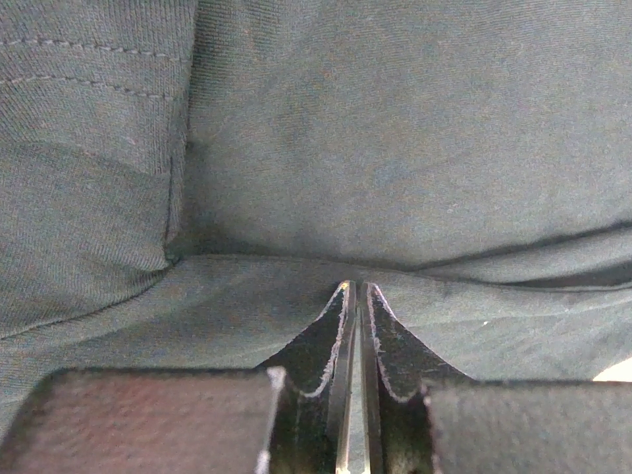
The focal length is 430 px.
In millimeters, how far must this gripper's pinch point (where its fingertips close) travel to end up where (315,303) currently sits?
19

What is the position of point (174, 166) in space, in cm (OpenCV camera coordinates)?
(-3.8, -1.9, 11.9)

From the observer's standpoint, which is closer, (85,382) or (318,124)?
(85,382)

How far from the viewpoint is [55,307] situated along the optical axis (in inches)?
4.85

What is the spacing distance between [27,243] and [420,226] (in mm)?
125

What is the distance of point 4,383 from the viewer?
0.411 feet

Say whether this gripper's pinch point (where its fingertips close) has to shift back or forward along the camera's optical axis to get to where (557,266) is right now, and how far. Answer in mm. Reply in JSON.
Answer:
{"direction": "forward", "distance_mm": 53}

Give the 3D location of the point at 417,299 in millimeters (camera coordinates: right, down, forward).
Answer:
(42, 26, 173)

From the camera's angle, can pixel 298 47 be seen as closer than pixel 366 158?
Yes

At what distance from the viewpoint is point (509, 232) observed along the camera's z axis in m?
0.185

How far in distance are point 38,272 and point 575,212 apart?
0.700 feet

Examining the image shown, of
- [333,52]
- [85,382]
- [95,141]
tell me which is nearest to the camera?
[85,382]

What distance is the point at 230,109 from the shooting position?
12.4 cm

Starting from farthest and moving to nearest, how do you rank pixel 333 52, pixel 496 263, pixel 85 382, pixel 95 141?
pixel 496 263
pixel 333 52
pixel 95 141
pixel 85 382

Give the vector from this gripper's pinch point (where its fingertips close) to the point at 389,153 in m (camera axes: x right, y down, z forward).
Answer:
(0.011, -0.050, 0.000)

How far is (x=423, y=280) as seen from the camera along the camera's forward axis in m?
0.173

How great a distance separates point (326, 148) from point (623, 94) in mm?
139

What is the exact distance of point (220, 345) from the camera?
0.151 metres

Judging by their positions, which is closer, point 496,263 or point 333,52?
point 333,52

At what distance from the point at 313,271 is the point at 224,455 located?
0.124 meters

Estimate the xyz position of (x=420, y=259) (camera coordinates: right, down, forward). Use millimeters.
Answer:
(44, 9, 174)

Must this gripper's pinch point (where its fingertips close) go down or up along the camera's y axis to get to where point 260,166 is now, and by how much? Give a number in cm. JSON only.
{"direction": "up", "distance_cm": 4.2}

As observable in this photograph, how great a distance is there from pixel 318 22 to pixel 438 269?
10.7 cm

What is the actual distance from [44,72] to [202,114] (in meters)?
0.036

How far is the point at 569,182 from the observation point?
184 millimetres

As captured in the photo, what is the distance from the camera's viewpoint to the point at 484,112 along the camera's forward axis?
0.155 m

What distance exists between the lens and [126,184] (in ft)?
0.383
